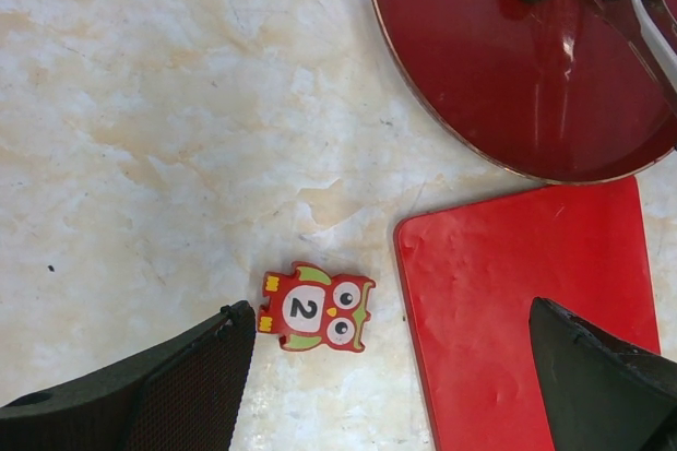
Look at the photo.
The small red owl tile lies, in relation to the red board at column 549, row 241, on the left side of it in the image.
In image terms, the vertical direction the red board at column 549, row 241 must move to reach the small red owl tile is down.
